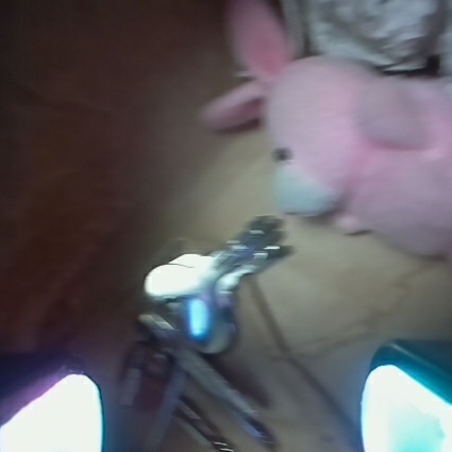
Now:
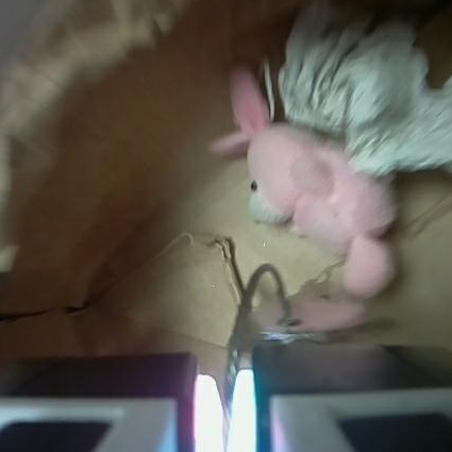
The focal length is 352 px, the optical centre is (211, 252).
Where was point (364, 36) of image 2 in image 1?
out of view
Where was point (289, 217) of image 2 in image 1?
[342, 200]
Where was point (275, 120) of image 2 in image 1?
[306, 56]
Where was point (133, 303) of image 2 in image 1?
[105, 354]
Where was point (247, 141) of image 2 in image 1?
[260, 97]
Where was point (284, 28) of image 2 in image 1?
out of view
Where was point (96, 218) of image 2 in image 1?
[38, 230]
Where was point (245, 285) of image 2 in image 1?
[273, 315]
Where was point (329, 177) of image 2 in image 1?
[418, 117]
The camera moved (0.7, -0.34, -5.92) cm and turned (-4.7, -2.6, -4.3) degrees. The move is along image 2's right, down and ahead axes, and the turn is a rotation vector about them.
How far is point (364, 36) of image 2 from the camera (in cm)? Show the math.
Match in image 1: out of view, so can't triangulate
Depth ≈ 12.1 cm
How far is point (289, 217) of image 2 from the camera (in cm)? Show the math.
Match in image 1: (342, 200)
Lens distortion: small
Without the rotation = (342, 200) rotated by (4.7, 2.6, 4.3) degrees = (367, 180)
Disparity in x = 367 − 289 = 78 px
Pixels from centre = 367 − 211 = 156 px
Depth = (focal length × move right − pixels from centre × move ahead) / disparity = (352 × 0.7 − 156 × (-5.92)) / 78 = (246.4 − (-923.52)) / 78 = 1169.92 / 78 = 15.0 cm
